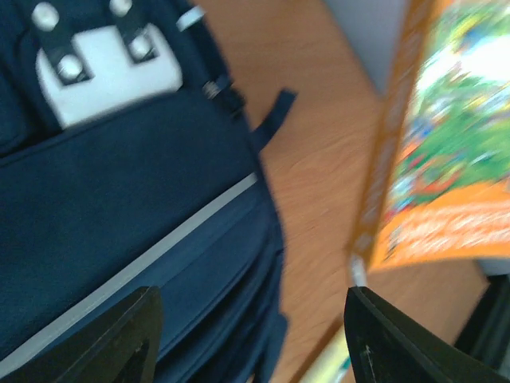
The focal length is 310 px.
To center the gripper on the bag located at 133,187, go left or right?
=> I'd say left.
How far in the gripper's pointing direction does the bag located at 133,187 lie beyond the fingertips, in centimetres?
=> About 12.0 centimetres, forward only.
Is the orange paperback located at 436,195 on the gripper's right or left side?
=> Going by the photo, right.
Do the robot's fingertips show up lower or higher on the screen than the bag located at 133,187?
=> In the frame, the robot's fingertips appear lower than the bag located at 133,187.
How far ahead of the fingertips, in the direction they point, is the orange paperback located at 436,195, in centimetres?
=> 8.3 centimetres forward.
